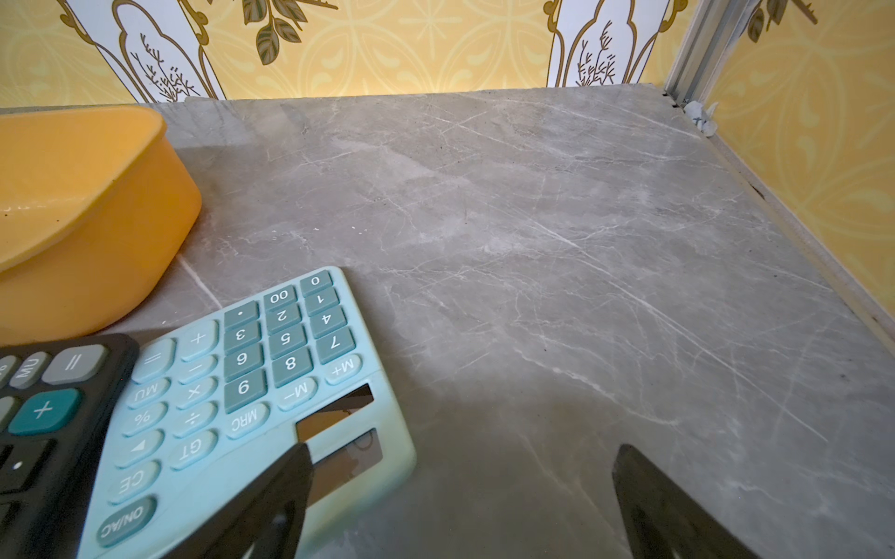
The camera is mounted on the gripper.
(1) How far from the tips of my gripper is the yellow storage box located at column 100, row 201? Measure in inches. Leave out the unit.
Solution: 8.6
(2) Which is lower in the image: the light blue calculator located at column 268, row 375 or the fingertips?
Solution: the fingertips
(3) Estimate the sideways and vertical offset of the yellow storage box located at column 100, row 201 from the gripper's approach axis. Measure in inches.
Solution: 7.4 left, 1.9 up
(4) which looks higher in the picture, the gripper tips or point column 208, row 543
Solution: the gripper tips
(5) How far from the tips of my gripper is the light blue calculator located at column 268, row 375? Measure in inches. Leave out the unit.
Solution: 4.3
